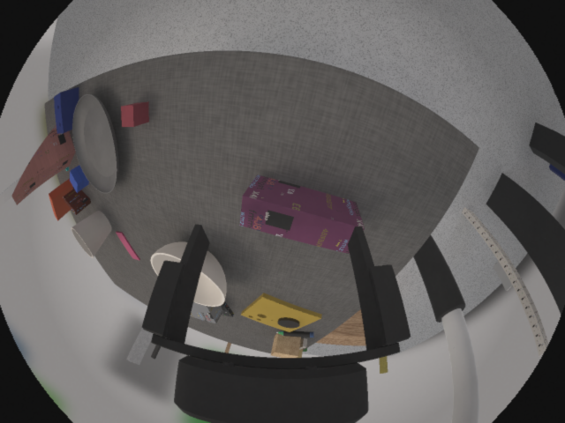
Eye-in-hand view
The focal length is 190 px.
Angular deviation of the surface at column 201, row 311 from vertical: 77 deg
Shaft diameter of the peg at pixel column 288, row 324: 4.8 cm
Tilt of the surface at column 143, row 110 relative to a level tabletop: 90 deg
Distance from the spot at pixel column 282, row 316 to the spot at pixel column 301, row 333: 11.2 cm
